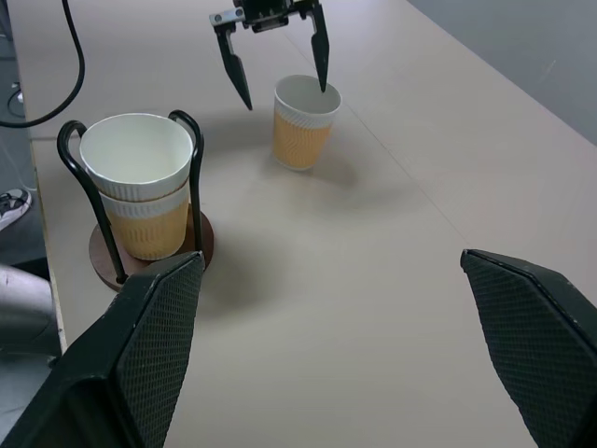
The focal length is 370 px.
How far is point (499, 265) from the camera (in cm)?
8.6
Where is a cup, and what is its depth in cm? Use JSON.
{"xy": [297, 93], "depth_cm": 40.7}
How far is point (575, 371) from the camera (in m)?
0.062
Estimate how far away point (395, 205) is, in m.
0.432
